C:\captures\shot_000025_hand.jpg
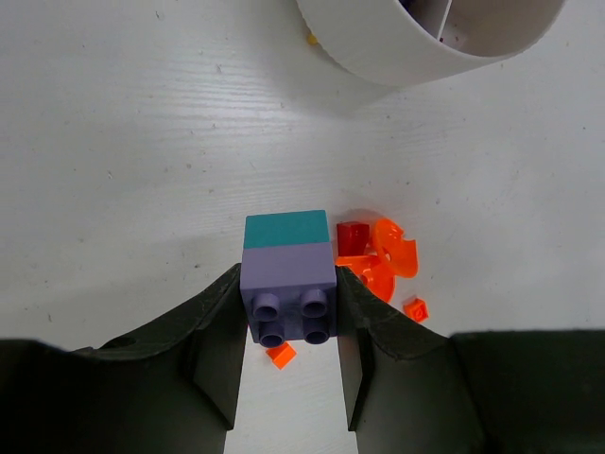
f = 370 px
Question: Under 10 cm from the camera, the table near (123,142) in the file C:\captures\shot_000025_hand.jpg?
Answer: no

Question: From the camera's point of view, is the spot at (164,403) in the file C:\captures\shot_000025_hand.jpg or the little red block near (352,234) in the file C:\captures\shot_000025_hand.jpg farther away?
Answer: The little red block near (352,234) in the file C:\captures\shot_000025_hand.jpg.

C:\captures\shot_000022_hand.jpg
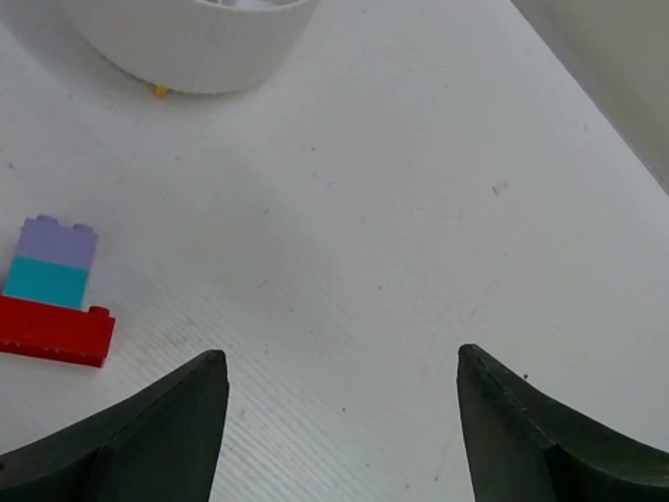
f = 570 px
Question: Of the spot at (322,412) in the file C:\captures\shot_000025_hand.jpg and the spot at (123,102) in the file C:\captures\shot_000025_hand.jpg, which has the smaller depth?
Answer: I'd say the spot at (123,102) in the file C:\captures\shot_000025_hand.jpg.

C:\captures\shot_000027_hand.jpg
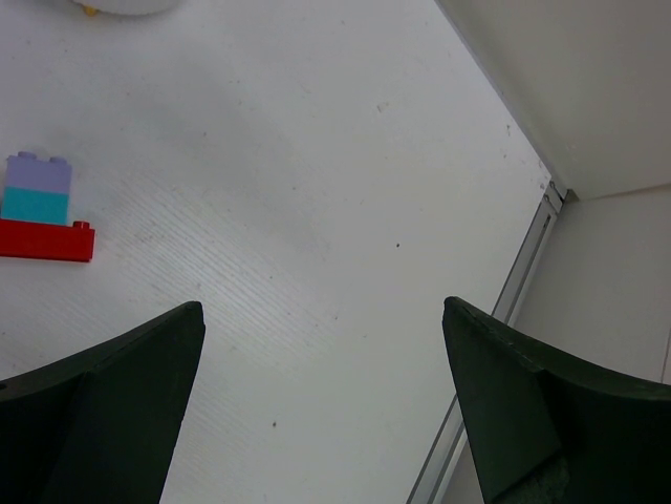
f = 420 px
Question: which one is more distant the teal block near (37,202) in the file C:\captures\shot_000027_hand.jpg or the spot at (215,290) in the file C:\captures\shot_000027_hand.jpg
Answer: Farther: the spot at (215,290) in the file C:\captures\shot_000027_hand.jpg

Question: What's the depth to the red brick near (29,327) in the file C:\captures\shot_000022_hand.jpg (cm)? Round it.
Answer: It's about 25 cm away.

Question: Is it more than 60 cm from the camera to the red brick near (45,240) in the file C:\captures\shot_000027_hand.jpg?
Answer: no

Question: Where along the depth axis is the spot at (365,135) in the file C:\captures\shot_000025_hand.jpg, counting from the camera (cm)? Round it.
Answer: Somewhere near 27 cm.

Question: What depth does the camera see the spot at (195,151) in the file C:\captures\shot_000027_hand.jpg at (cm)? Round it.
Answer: 33 cm, roughly.

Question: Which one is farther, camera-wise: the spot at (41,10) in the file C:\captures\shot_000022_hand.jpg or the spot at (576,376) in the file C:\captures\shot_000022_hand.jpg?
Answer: The spot at (576,376) in the file C:\captures\shot_000022_hand.jpg is the farther one.

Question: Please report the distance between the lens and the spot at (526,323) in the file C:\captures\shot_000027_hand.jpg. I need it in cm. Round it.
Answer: Roughly 56 cm.

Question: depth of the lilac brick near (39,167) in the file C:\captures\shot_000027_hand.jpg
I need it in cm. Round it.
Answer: It's roughly 25 cm from the lens.

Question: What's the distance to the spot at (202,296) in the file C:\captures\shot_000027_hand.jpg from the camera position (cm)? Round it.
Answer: Looks like 32 cm.

